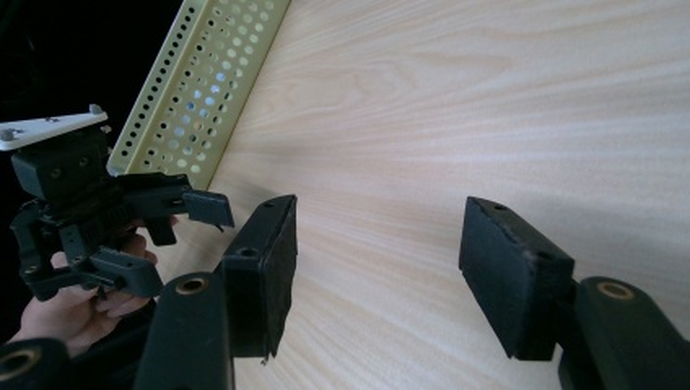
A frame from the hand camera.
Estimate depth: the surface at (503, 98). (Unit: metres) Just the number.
0.159
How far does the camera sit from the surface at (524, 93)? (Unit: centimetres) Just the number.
15.3
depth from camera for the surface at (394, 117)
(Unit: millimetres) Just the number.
211
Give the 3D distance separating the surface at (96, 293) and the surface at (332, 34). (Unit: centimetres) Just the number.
28.3
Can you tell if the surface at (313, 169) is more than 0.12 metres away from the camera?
yes
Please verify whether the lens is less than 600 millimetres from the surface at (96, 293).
yes
